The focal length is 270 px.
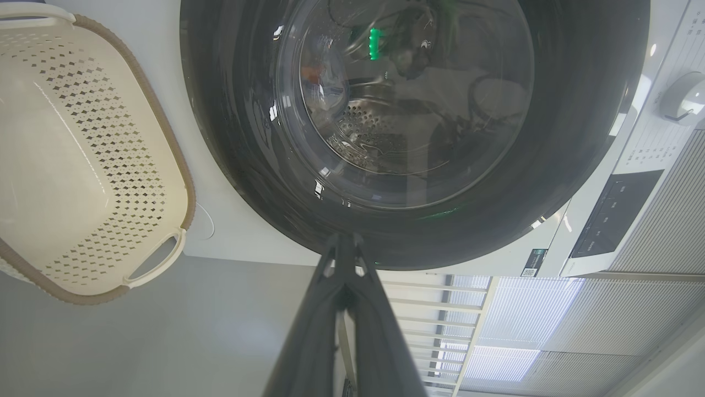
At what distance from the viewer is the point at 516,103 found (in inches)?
11.75

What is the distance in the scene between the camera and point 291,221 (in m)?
0.390

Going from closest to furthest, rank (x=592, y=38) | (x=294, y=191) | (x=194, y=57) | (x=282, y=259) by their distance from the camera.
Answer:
1. (x=592, y=38)
2. (x=194, y=57)
3. (x=294, y=191)
4. (x=282, y=259)

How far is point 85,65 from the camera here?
0.327 meters

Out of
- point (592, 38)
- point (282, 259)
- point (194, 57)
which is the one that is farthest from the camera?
point (282, 259)

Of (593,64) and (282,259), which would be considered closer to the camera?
(593,64)

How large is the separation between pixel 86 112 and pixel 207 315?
0.503 meters

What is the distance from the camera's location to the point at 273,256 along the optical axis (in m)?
0.512

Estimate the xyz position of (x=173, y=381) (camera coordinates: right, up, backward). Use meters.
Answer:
(-0.369, -0.399, -0.543)

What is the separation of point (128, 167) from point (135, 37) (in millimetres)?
193

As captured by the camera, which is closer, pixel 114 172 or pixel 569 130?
pixel 569 130

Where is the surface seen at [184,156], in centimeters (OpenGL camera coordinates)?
(-25.9, 5.3, -41.7)

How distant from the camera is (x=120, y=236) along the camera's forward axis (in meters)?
0.388

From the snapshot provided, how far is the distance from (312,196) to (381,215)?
0.338 feet

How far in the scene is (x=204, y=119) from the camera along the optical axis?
0.334 m

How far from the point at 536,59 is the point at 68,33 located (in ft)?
1.677

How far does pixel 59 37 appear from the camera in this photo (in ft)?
0.928

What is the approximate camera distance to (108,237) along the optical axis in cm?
38.5

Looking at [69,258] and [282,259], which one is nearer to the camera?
[69,258]

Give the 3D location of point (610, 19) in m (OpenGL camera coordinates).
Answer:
(0.218, 0.144, -0.212)

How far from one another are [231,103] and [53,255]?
325 millimetres

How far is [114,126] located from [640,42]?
2.008 ft

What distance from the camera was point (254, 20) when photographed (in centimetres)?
27.8
